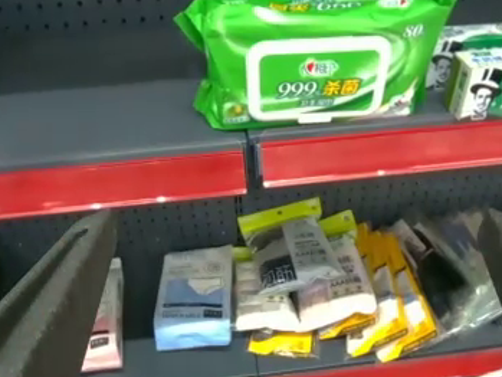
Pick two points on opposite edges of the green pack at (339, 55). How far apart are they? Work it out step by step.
Actual size ≈ 17.7 cm
Edge pixels: (207, 60), (430, 53)
Apparent size = sqrt((430 - 207)^2 + (60 - 53)^2) = 223 px
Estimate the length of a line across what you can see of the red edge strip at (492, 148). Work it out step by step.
Actual size ≈ 4.1 cm
Edge pixels: (490, 121), (494, 165)
Apparent size = sqrt((494 - 490)^2 + (165 - 121)^2) = 44 px
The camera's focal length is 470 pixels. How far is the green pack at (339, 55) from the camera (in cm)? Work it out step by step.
Depth = focal length * actual size / apparent size = 470 * 17.7 / 223 = 37.3 cm
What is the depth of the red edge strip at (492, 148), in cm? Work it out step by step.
Depth = focal length * actual size / apparent size = 470 * 4.1 / 44 = 43.8 cm
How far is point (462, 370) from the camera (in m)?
0.719
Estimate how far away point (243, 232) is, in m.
0.832
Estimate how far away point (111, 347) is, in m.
0.710
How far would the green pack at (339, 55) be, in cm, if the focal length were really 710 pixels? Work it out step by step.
Depth = focal length * actual size / apparent size = 710 * 17.7 / 223 = 56.4 cm
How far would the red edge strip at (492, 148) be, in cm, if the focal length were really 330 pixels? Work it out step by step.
Depth = focal length * actual size / apparent size = 330 * 4.1 / 44 = 30.7 cm
